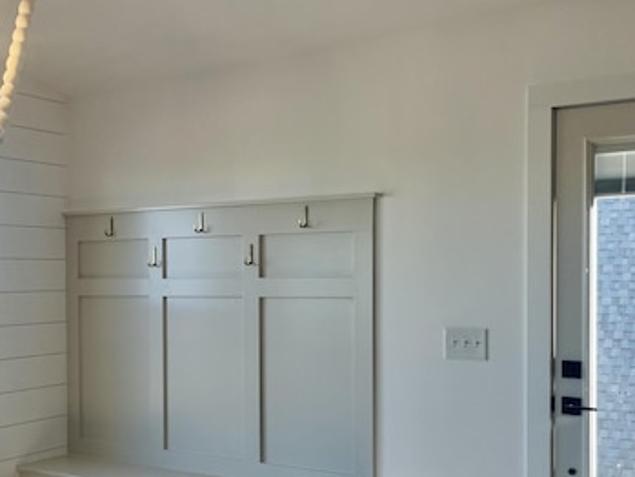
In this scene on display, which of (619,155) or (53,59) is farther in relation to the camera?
(53,59)

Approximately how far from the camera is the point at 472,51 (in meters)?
3.50

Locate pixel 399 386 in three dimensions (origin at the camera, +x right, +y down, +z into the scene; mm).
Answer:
(354, 646, 3578)

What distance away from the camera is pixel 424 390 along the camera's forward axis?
353 centimetres

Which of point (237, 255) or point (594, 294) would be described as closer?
point (594, 294)

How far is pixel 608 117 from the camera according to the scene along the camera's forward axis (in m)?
3.24

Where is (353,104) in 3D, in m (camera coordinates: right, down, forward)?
(0.16, -0.59, 3.73)

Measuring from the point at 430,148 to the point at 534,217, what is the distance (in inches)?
21.0

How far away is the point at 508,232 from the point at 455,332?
461 mm

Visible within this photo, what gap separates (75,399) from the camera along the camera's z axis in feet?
14.5

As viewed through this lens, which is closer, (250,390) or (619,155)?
(619,155)

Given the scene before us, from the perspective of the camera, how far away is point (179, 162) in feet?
13.7

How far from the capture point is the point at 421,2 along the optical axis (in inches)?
135

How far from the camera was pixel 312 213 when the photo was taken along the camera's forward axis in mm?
3784

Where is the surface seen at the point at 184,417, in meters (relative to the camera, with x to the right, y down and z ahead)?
(-0.68, 0.91, 4.10)

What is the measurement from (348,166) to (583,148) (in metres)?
0.98

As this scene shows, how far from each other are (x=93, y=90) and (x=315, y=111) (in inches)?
53.3

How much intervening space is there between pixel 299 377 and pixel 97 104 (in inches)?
73.9

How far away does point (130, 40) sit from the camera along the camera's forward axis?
392 centimetres

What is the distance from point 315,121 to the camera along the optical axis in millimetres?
3817

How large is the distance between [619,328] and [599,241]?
1.11 feet
